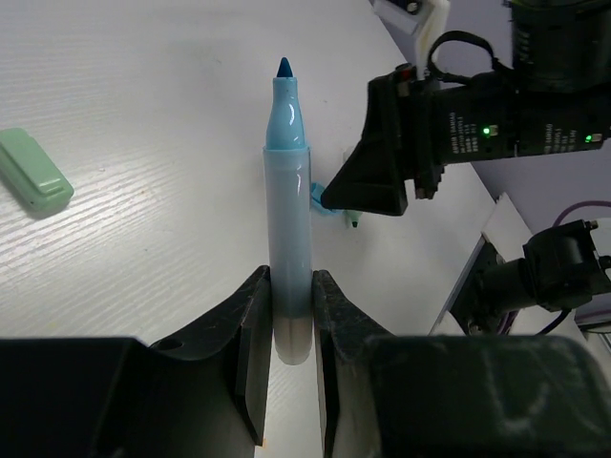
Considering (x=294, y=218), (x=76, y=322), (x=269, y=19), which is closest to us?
(x=294, y=218)

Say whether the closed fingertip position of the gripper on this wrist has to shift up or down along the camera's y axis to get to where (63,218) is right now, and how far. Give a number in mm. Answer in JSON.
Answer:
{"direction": "up", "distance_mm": 26}

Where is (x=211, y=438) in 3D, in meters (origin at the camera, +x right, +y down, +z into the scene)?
(-0.014, 0.029, 0.053)

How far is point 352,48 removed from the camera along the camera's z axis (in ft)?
1.77

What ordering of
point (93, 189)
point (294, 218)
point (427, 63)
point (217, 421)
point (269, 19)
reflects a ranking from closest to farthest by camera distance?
point (217, 421), point (294, 218), point (93, 189), point (427, 63), point (269, 19)

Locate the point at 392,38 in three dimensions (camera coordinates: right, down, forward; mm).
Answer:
(150, -348, 658)

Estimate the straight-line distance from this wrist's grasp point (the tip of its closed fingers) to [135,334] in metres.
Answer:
0.13

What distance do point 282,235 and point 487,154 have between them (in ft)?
0.68

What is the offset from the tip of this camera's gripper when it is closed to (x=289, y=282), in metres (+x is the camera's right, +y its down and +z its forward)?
(0.000, 0.000, -0.027)

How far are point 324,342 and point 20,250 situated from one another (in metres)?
0.23

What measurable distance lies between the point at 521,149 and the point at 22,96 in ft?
1.06

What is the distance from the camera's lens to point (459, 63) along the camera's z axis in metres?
0.67

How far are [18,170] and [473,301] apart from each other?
1.570 feet

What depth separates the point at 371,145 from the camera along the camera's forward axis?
27.7cm

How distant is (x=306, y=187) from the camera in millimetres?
115

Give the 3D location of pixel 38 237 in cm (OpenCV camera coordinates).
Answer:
(-15.0, 0.1, 20.5)

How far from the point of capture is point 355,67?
0.52m

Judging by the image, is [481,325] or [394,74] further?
[481,325]

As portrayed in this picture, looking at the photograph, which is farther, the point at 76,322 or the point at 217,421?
the point at 76,322

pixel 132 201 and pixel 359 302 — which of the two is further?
pixel 359 302

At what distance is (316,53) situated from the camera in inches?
18.44

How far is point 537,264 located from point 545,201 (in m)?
0.33

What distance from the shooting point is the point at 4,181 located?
0.671ft

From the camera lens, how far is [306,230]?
12.0cm

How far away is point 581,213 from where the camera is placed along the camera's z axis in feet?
2.19

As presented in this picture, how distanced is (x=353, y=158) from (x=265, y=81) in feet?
0.51

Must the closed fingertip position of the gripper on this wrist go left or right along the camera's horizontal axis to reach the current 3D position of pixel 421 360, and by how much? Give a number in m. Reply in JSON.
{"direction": "right", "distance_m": 0.016}
